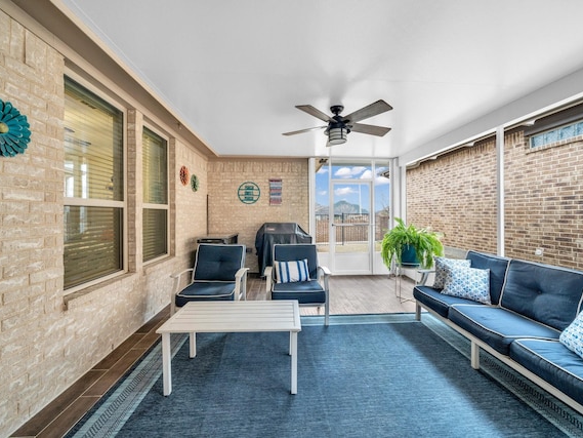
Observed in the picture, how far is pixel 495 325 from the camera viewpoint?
2.14m

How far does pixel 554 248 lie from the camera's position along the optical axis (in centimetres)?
274

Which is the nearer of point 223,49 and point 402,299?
point 223,49

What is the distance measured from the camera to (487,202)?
3.73m

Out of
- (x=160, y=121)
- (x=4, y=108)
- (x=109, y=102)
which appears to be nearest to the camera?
(x=4, y=108)

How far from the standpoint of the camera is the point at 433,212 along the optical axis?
496 centimetres

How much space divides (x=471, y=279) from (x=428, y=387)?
1.32 metres

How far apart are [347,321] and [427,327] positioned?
3.03 ft

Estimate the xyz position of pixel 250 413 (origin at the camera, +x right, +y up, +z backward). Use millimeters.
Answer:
(-272, -1305, -1815)

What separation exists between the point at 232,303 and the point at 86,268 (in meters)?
1.33

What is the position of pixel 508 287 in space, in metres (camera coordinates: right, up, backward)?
(2.13, -0.67, -2.59)

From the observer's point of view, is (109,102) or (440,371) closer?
(440,371)

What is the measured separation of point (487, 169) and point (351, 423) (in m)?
3.72

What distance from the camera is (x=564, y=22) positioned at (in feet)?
5.73

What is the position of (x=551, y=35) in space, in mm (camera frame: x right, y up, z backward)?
(1857, 1308, -1878)

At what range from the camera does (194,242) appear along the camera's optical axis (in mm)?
4994

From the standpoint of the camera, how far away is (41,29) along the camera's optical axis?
184 centimetres

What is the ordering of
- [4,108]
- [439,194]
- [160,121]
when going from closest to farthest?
[4,108] → [160,121] → [439,194]

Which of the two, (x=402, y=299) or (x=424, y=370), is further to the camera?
(x=402, y=299)

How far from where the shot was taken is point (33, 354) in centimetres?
177

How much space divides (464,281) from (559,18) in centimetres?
228

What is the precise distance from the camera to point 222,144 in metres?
4.88

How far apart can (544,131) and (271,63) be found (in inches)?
119
